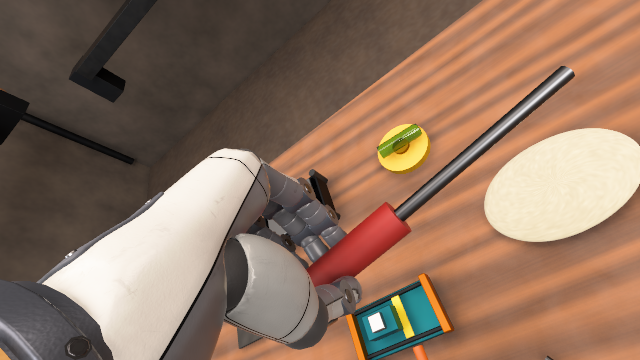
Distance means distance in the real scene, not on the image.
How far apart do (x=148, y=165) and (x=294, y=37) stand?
2035 millimetres

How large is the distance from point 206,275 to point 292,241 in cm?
13.0

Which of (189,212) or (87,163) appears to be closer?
(189,212)

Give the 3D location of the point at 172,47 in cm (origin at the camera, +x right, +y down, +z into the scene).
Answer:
(-116.5, -104.6, 247.9)

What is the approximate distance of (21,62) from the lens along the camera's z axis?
229.3 cm

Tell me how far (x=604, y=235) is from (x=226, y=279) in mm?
487

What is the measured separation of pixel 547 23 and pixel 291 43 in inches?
92.10

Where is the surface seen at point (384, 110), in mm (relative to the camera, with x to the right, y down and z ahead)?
(139, -150, 679)

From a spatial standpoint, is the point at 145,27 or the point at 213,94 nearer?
the point at 145,27

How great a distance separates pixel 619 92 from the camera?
0.44m

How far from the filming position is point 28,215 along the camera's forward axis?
2219 millimetres

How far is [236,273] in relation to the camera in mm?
93

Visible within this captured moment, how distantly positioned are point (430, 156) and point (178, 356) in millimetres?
561

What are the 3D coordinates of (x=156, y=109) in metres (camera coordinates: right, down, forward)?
(-1.486, -0.641, 2.854)

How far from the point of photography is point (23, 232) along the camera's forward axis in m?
2.14

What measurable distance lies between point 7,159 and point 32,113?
0.50 metres

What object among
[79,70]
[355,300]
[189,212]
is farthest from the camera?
[79,70]

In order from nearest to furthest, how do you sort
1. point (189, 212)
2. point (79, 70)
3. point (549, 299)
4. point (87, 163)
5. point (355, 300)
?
1. point (189, 212)
2. point (355, 300)
3. point (549, 299)
4. point (79, 70)
5. point (87, 163)

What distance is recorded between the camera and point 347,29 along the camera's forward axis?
2232 mm

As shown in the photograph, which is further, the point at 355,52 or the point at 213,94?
the point at 213,94

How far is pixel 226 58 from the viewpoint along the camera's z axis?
8.718 feet

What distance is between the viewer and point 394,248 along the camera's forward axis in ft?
1.79

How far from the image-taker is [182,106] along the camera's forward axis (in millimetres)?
2898
